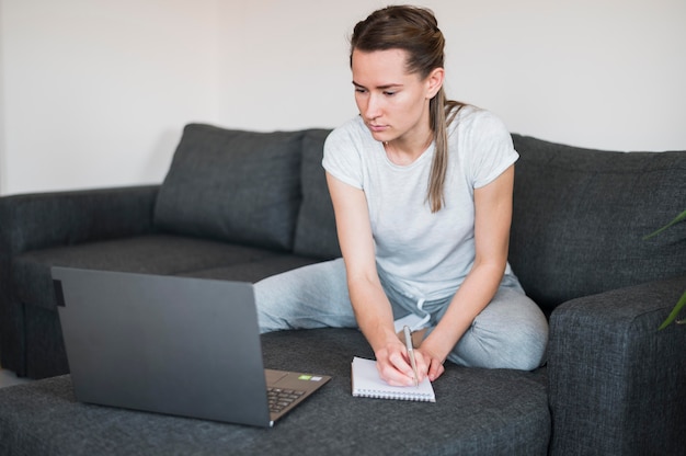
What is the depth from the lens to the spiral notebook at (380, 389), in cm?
157.6
